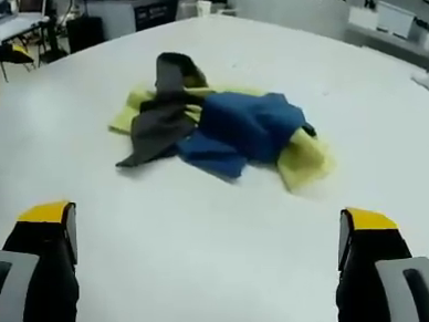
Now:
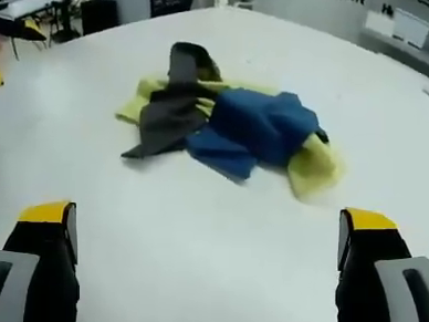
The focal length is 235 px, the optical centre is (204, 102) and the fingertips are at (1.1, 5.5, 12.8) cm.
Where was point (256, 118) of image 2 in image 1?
[243, 119]
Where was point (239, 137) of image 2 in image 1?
[228, 138]
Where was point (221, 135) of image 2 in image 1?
[210, 138]
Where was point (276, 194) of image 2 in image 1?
[268, 190]
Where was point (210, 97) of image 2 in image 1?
[197, 103]
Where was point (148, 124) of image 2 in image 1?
[139, 133]
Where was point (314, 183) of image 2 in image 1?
[304, 175]
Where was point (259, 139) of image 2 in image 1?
[247, 139]
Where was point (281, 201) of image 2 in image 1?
[273, 197]
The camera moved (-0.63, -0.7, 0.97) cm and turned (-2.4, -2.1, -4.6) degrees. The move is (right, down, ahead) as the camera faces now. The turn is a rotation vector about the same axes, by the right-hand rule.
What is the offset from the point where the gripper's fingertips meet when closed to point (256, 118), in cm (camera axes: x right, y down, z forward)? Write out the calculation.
In image 1: (243, 119)
Lens distortion: small
With the camera's turn undone = (243, 119) rotated by (2.4, 2.1, 4.6) degrees = (251, 113)
Disparity in x = 251 - 256 = -5 px, too small to triangulate
Depth ≈ 28.8 cm
Right of the camera ≈ 6.5 cm
Down from the camera ≈ 2.1 cm
Offset = (right, down, depth) - fingertips = (6.5, 2.1, 28.8) - (1.1, 5.5, 12.8) = (5.4, -3.4, 16.0) cm
Between the fingers? no
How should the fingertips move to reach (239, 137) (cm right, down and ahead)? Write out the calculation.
In image 1: (228, 138)
Lens distortion: small
With the camera's turn undone = (228, 138) rotated by (2.4, 2.1, 4.6) degrees = (234, 130)
Disparity in y = 130 - 137 = -7 px, too small to triangulate
Depth ≈ 30.1 cm
Right of the camera ≈ 4.6 cm
Down from the camera ≈ 4.6 cm
Offset = (right, down, depth) - fingertips = (4.6, 4.6, 30.1) - (1.1, 5.5, 12.8) = (3.5, -0.9, 17.3) cm
Between the fingers? no
